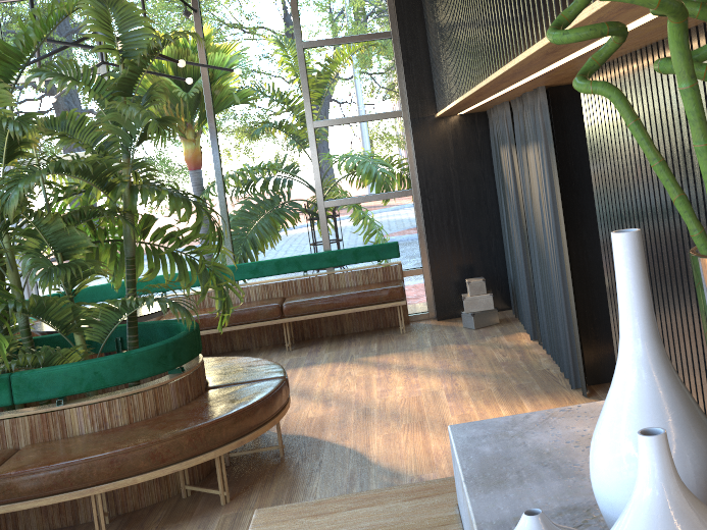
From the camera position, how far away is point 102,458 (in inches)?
185

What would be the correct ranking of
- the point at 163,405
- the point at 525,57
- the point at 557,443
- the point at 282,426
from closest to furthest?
1. the point at 557,443
2. the point at 525,57
3. the point at 163,405
4. the point at 282,426

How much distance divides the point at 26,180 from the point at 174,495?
1.91m

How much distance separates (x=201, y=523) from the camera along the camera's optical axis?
192 inches

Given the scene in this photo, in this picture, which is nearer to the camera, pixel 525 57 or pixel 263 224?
pixel 525 57

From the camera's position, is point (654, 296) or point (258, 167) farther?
point (258, 167)

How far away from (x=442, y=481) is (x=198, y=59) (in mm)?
7883

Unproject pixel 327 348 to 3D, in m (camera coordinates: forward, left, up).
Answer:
(8.71, 0.22, -0.77)

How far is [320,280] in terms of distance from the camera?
921cm

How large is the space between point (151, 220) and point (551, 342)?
3.04 meters

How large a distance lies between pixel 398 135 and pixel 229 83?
178cm

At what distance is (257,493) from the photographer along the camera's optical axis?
203 inches

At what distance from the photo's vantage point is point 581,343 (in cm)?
588

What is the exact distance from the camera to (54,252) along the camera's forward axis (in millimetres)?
5567

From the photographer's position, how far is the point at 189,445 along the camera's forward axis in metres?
4.85

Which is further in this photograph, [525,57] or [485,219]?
[485,219]

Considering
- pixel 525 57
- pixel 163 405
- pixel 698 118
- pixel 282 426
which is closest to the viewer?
pixel 698 118

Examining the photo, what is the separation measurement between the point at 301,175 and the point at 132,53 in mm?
3767

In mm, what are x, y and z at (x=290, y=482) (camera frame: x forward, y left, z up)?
(5244, 332, -1187)

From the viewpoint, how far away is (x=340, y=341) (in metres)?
8.91

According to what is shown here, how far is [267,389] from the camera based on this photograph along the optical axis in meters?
5.43

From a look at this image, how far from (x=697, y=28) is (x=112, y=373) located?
11.7ft

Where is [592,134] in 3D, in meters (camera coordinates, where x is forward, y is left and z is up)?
(4.75, -1.29, 0.70)
